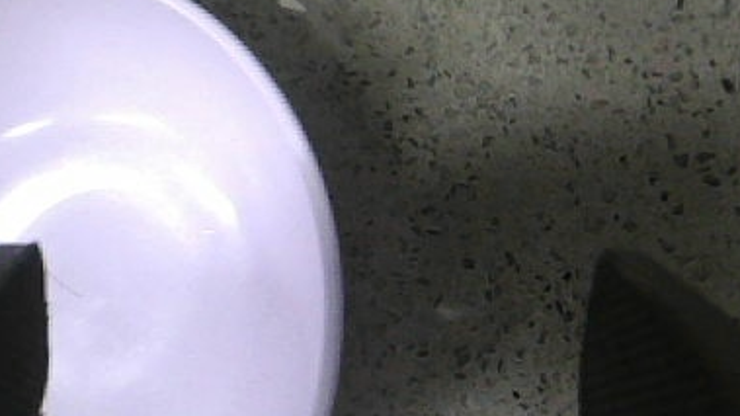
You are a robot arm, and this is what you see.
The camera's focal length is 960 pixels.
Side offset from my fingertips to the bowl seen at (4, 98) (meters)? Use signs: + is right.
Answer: -0.071
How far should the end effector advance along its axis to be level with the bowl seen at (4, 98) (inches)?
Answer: 4.0
